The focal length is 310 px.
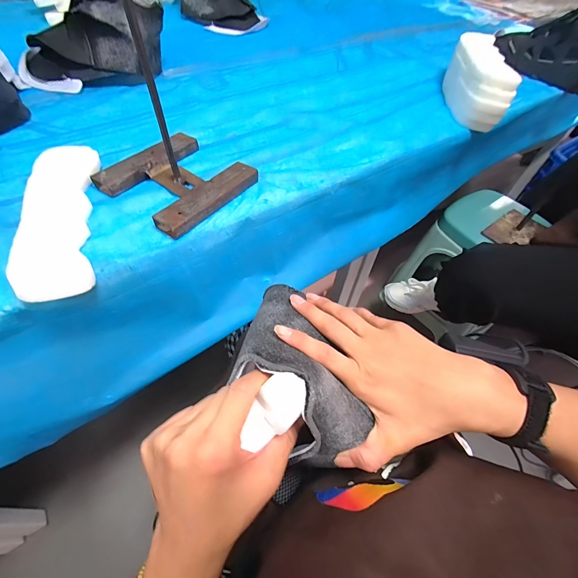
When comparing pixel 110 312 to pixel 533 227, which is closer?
pixel 110 312

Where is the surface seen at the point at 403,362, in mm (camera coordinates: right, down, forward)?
(93, 60, 252)

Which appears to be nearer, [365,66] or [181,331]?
[181,331]

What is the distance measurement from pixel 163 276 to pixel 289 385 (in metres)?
0.24

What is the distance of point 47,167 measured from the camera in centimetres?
41.7

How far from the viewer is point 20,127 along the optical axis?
51.9cm

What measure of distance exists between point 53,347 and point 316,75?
2.489ft

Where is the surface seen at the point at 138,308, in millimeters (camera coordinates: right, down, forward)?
(-193, 24, 395)

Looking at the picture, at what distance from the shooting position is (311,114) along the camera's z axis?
0.60 meters

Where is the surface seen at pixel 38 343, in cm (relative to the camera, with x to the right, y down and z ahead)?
(-28.3, 6.2, 34.9)

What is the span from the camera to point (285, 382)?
23.2 cm

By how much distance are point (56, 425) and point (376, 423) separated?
16.24 inches

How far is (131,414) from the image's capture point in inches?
38.93

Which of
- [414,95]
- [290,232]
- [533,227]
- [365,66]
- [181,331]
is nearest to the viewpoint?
[181,331]

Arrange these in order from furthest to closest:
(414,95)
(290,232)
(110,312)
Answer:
(414,95)
(290,232)
(110,312)

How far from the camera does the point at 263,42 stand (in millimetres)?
839

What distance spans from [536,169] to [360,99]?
0.87 metres

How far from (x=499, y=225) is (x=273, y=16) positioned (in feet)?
3.08

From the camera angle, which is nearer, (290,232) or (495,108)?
(290,232)

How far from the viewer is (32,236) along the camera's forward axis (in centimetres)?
35.4

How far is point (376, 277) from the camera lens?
1.62 m

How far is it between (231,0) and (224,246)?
2.942 ft

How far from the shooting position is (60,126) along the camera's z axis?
0.53 meters
